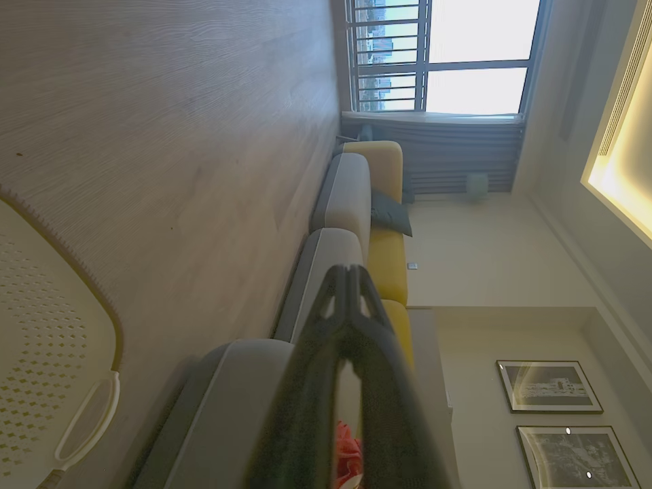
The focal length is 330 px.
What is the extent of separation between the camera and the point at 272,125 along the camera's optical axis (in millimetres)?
1492

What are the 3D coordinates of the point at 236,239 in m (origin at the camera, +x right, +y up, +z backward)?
(-0.302, 0.019, -1.152)

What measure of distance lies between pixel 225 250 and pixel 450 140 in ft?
11.57

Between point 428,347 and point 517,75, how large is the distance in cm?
368.3

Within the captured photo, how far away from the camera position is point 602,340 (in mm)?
2554

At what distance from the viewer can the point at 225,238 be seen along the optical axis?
1.06 m

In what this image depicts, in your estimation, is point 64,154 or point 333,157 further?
point 333,157

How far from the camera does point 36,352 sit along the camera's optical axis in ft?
1.48

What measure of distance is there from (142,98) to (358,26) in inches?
138.19

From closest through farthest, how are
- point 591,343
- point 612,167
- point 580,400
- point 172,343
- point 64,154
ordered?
point 64,154 < point 172,343 < point 580,400 < point 591,343 < point 612,167

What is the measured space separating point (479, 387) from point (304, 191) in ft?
6.65

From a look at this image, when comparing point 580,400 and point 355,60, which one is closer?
point 580,400

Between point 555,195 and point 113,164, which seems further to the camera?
point 555,195

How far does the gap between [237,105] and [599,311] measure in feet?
10.55

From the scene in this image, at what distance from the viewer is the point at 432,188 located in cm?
416.4

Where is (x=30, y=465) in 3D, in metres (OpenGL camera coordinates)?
(-0.314, -0.235, -0.364)

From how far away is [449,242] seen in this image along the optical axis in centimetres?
345.8

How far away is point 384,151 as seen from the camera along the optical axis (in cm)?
311.2

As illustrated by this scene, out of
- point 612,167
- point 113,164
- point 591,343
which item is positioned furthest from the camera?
point 612,167

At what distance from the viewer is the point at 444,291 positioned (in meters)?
2.90

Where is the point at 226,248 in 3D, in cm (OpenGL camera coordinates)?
(-31.3, -1.2, -107.4)

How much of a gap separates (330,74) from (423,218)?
6.181ft

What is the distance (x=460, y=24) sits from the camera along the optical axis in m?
3.57
